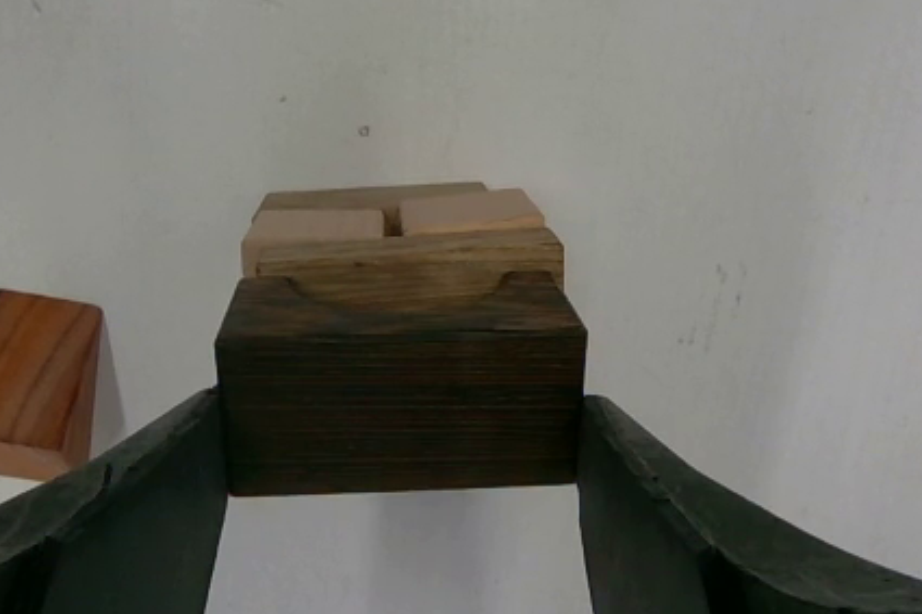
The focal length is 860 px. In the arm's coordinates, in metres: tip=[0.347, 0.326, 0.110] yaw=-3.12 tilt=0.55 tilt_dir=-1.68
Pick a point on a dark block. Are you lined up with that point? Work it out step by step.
Dark block: at (398, 391)
Where the gripper would land: (403, 411)
Gap right in the picture ≈ -0.001 m
Gap up in the picture ≈ 0.008 m
Picture right, in the arm's axes = (cos(yaw), sin(yaw)) = (cos(-3.12), sin(-3.12)) = (-1.000, -0.022)
Picture up, in the arm's axes = (-sin(yaw), cos(yaw)) = (0.022, -1.000)
Move = gap right * picture right + gap up * picture up = -0.001 * (-1.000, -0.022) + 0.008 * (0.022, -1.000) = (0.001, -0.008) m
Target = tip + move = (0.347, 0.326) + (0.001, -0.008) = (0.348, 0.318) m
Distance to move = sqrt(0.001^2 + (-0.008)^2) = 0.008 m
Lined up (within 0.02 m)? 0.008 < 0.02, so yes
